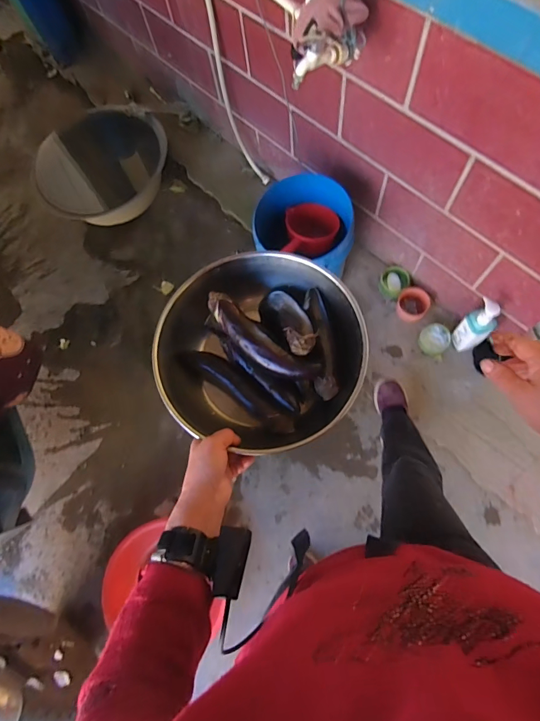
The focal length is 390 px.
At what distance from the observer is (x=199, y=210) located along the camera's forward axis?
5.718ft

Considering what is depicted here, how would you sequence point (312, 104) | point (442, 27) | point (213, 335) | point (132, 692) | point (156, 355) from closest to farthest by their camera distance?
point (132, 692)
point (156, 355)
point (213, 335)
point (442, 27)
point (312, 104)

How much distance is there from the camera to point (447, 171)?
3.313 feet

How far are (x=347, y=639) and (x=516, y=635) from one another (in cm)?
9.4

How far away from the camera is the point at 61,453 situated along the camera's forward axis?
150.7 cm

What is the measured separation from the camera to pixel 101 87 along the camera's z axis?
203.3 cm

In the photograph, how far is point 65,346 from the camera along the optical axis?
63.81 inches

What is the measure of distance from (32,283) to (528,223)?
6.086 feet

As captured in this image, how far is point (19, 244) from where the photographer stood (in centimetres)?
179.6

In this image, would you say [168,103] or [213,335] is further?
[168,103]

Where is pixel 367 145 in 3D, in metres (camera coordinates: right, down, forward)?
(0.285, -0.628, 1.153)

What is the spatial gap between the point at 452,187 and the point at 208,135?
50.99 inches

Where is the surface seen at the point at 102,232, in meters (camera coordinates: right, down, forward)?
(-0.776, -0.591, 1.822)

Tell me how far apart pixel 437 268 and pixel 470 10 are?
2.307 feet

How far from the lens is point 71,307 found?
5.487ft

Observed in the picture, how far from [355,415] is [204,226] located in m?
1.035

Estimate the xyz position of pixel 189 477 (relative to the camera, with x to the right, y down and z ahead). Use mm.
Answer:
(-99, 142, 477)

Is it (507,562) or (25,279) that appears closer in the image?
(507,562)

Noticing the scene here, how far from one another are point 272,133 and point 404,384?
1068 mm

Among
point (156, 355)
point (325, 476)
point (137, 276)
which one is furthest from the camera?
point (137, 276)

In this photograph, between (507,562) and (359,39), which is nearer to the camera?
(359,39)

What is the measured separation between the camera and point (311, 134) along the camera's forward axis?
1293 millimetres

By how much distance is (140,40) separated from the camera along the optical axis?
68.32 inches
